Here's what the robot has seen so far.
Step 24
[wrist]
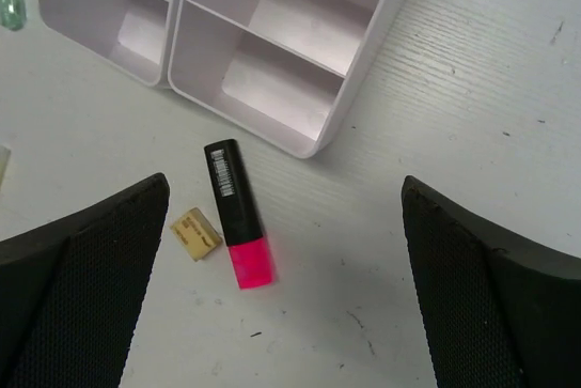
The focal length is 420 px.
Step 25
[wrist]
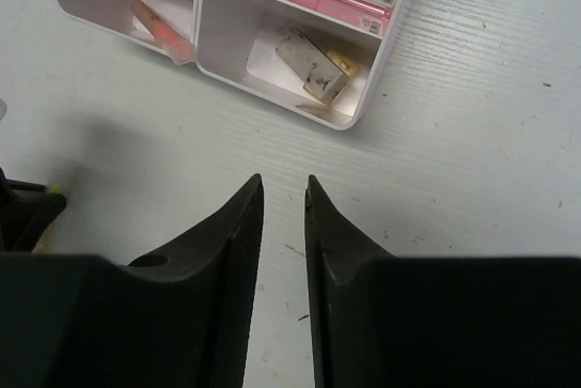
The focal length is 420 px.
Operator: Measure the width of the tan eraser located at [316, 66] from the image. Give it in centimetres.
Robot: The real-world width of the tan eraser located at [316, 66] is close to 2.0 centimetres.
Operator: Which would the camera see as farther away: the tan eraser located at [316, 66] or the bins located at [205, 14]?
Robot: From the camera's viewpoint, the farther of the tan eraser located at [316, 66] and the bins located at [205, 14] is the tan eraser.
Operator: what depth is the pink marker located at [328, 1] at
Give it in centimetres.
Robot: The distance from the camera to the pink marker located at [328, 1] is 25.7 centimetres.
